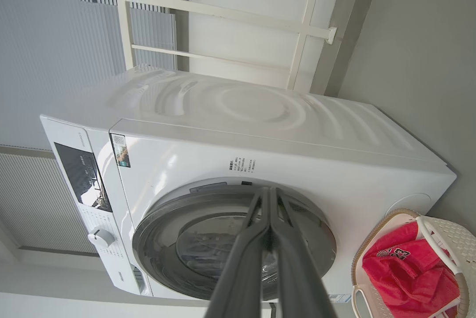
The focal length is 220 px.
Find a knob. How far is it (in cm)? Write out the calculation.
Pixel: (99, 236)
Opposite edges: (91, 231), (110, 244)
Apparent size = √((110 - 91)² + (244 - 231)²) = 23 px
Real size ≈ 5.1 cm
Distance from the camera = focal length × real size / apparent size = 220 × 5.1 / 23 = 48.8 cm
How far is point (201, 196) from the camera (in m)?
0.383
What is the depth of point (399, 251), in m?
0.435
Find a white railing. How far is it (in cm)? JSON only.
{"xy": [297, 27], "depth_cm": 103.1}
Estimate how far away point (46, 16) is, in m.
0.955
